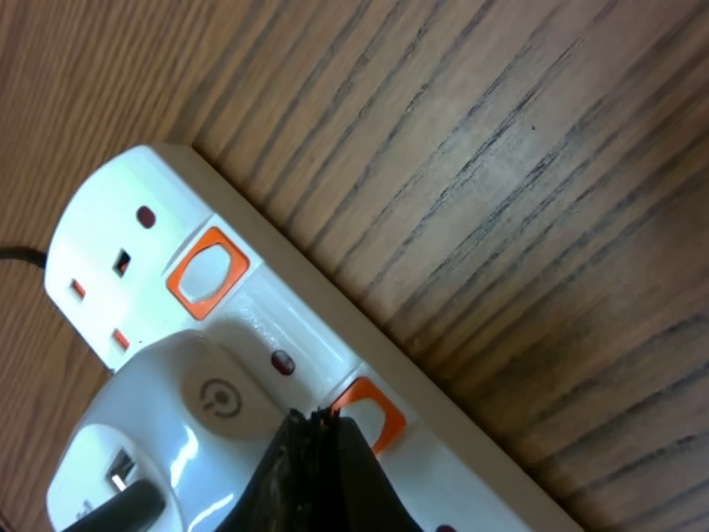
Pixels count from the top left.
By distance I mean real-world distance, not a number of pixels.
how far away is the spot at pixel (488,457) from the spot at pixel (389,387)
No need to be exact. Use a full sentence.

The distance of the spot at pixel (389,387) from the spot at pixel (488,457) is about 0.03 metres.

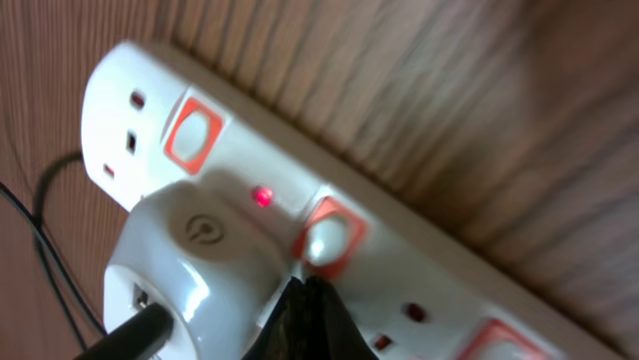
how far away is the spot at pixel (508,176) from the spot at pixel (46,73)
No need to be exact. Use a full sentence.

The distance of the spot at pixel (46,73) from the spot at pixel (508,176) is about 0.22 metres.

